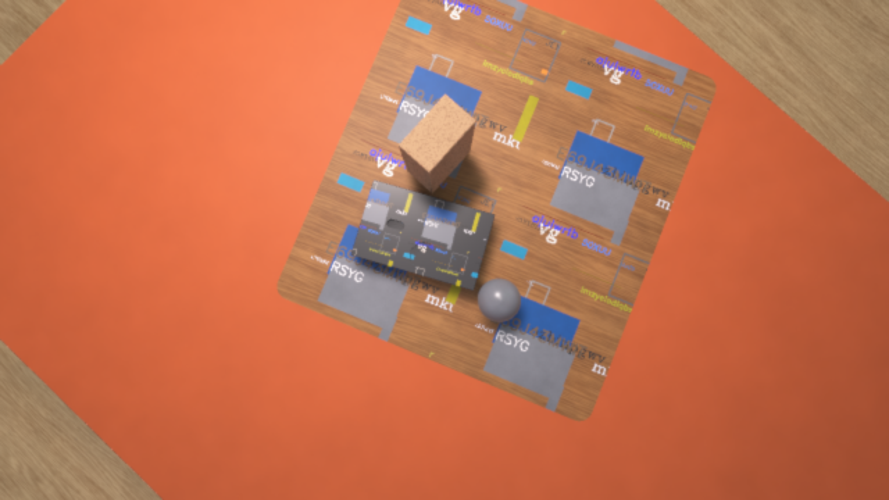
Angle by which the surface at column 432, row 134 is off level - 0°
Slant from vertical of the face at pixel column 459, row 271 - 90°
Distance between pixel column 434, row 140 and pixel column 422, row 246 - 11 cm
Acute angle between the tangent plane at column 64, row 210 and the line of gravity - 90°
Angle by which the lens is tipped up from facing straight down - 4°
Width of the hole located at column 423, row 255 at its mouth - 3 cm
